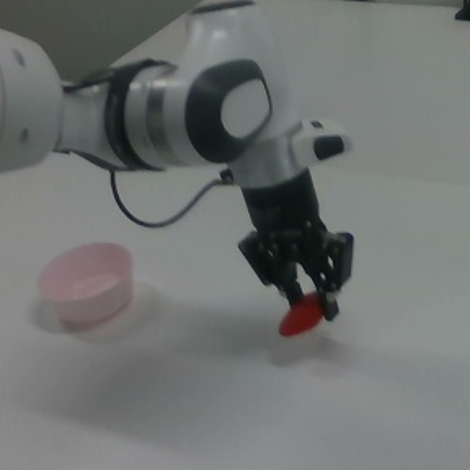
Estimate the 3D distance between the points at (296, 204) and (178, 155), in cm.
15.8
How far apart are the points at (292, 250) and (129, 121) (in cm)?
23.6
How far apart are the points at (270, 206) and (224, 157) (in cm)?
11.4
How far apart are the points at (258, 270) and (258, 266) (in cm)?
0.4
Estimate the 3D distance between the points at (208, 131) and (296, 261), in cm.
23.3
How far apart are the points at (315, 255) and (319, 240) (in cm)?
2.3
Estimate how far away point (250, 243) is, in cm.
109.2
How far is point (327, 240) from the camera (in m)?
1.038
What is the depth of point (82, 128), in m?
0.909
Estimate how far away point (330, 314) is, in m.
1.084
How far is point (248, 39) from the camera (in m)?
0.938
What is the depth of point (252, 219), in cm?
103.5
